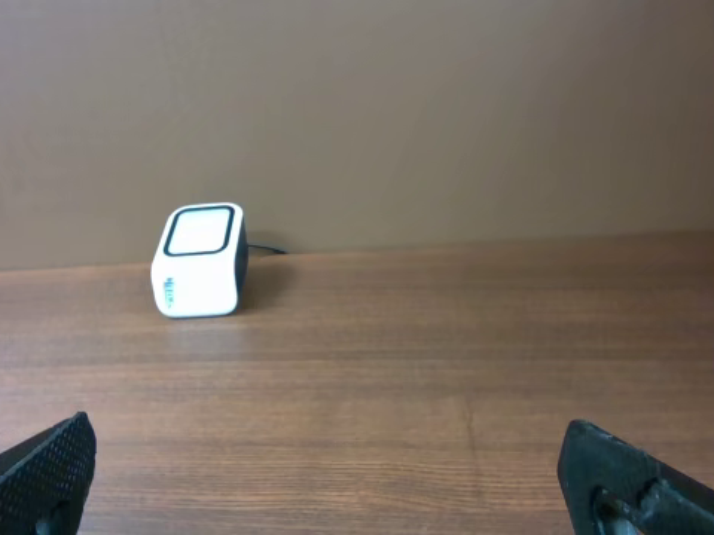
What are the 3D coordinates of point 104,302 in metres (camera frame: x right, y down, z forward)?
(-0.302, 0.042, 0.558)

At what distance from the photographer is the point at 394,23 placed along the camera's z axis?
52.4cm

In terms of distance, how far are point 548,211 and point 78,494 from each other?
61.7 centimetres

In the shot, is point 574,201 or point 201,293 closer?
point 201,293

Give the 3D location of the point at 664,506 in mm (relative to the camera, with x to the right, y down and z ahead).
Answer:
(42, 33, 69)

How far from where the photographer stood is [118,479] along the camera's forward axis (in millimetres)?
322

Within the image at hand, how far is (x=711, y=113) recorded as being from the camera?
0.563m

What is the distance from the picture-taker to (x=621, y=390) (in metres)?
0.378

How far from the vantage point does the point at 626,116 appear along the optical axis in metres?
0.565

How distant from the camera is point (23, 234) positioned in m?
0.643

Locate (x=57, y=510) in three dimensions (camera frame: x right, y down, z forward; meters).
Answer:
(-0.052, 0.042, 0.080)

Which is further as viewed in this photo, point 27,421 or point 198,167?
point 198,167

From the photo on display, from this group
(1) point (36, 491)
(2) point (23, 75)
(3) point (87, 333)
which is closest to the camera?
(1) point (36, 491)

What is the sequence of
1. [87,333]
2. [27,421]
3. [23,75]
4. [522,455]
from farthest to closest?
[23,75] → [87,333] → [27,421] → [522,455]

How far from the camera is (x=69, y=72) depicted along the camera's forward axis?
547mm

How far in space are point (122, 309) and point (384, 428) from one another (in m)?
0.351

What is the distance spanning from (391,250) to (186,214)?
0.859ft

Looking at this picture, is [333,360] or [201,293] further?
[201,293]

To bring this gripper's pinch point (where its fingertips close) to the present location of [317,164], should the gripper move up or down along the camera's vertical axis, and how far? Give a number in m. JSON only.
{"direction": "up", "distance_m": 0.162}

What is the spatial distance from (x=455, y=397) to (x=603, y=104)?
15.46 inches

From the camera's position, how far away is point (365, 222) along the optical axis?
2.060ft

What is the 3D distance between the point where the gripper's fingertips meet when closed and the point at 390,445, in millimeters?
263

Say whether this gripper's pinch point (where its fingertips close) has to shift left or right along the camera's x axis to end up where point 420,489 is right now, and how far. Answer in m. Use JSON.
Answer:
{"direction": "right", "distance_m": 0.046}

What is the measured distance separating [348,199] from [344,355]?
0.243m

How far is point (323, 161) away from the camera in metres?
0.593

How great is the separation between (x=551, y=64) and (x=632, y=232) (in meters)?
0.241

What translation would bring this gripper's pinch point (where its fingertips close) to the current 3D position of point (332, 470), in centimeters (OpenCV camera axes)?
(-1.1, 10.2, 22.8)
